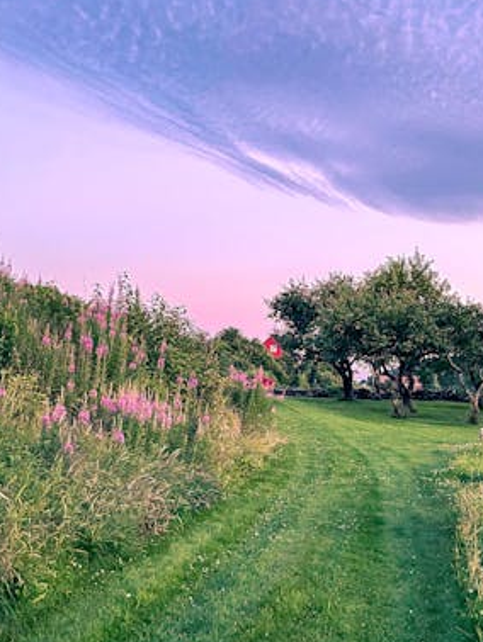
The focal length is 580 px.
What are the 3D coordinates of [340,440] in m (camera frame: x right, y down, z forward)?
(2.67, 3.23, 15.08)

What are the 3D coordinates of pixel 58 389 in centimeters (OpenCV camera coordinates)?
(-260, 101, 837)

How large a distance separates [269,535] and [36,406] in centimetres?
311

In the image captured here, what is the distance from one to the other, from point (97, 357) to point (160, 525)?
3498mm

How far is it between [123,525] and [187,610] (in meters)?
1.49

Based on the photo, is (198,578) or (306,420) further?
(306,420)

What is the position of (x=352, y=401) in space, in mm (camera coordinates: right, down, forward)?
(6786, 4967, 34428)

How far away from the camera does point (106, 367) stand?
30.1 feet

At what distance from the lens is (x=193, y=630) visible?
4.22 m

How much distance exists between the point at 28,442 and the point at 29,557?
1.62 metres

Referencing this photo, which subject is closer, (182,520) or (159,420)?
(182,520)

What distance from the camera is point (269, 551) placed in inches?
235

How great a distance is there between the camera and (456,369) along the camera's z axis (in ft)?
91.7

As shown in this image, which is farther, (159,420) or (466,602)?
(159,420)

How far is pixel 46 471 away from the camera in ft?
18.5

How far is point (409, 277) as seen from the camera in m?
38.5

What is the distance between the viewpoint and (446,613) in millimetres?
4549

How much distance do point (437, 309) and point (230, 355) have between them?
1753cm

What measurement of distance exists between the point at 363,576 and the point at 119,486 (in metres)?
2.72

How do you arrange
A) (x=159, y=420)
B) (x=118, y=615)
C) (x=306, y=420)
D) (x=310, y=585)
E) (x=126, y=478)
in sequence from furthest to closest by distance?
(x=306, y=420), (x=159, y=420), (x=126, y=478), (x=310, y=585), (x=118, y=615)

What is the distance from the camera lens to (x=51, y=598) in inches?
175

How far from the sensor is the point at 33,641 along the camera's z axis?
3906 mm

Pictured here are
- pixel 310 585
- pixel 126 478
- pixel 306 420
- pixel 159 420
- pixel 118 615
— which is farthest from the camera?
pixel 306 420
